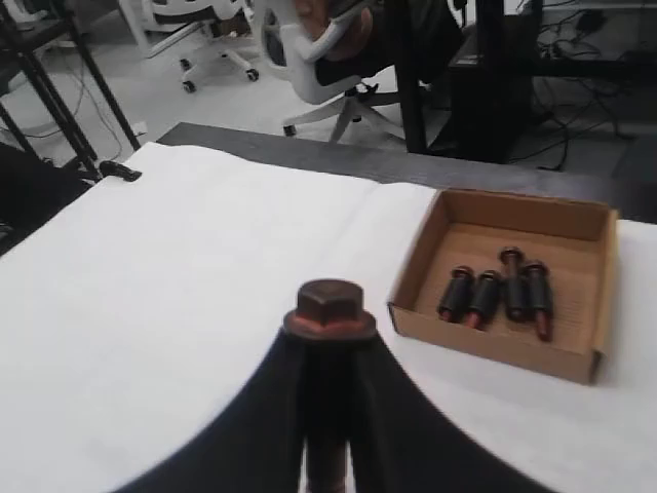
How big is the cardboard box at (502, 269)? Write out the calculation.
Physical size ~ 15.7 cm
Edge pixels: (412, 246), (609, 298)
Size in pixels = sqrt((609 - 412)**2 + (298 - 246)**2) = 204 px
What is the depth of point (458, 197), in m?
0.503
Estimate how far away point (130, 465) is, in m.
0.394
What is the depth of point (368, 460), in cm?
8.6
